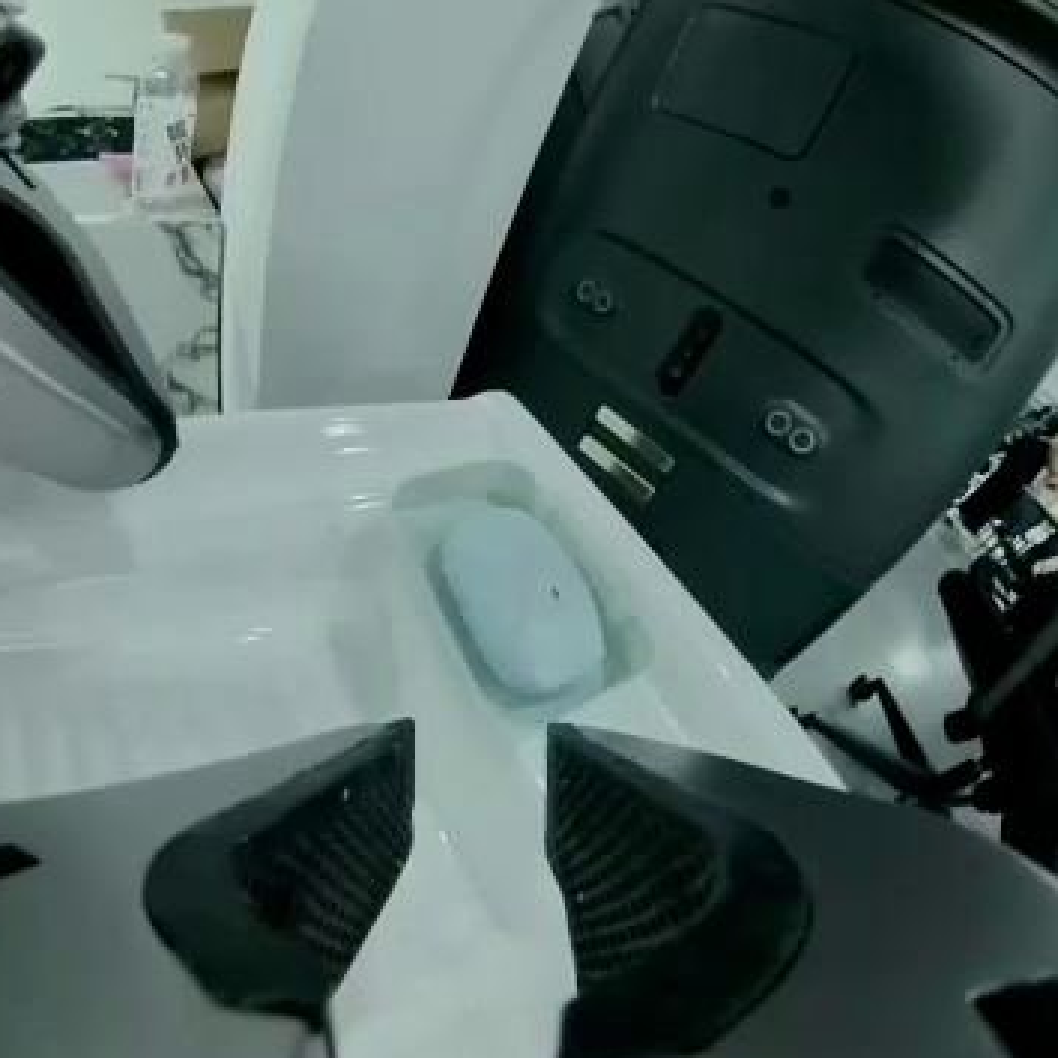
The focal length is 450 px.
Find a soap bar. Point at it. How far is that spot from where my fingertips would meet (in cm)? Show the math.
Where the fingertips would meet: pixel (456, 723), depth ~ 10.7 cm
Soap bar: pixel (524, 602), depth ~ 17.6 cm
Forward = object depth - fingertip depth = 17.6 - 10.7 = 6.9 cm
Right of the fingertips ~ 2.3 cm
Down from the fingertips ~ -1.7 cm
Distance = sqrt(forward**2 + right**2 + down**2) = sqrt(6.9**2 + 2.3**2 + (-1.7)**2) = 7.5 cm
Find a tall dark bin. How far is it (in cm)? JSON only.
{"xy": [835, 210], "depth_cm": 26.1}
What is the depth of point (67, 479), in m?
0.089
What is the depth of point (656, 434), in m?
0.430
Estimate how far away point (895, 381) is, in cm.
27.9
